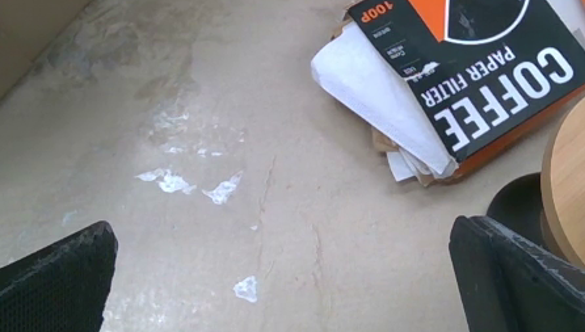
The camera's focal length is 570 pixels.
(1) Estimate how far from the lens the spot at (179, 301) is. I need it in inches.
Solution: roughly 15.2 in
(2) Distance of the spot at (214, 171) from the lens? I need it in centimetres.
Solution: roughly 40.7 cm
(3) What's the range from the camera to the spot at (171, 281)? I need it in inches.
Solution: roughly 15.3 in
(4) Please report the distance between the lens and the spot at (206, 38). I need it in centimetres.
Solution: roughly 43.3 cm
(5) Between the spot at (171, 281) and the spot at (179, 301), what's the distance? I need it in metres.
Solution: roughly 0.014 m
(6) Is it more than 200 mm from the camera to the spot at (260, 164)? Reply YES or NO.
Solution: YES
